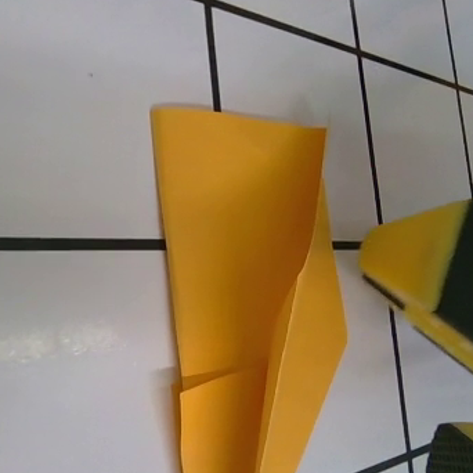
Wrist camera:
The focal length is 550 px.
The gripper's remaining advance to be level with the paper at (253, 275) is 11.8 centimetres.
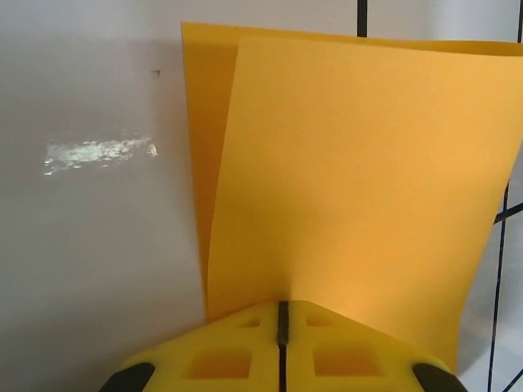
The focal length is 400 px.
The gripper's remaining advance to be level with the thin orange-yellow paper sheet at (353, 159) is 1.6 centimetres.
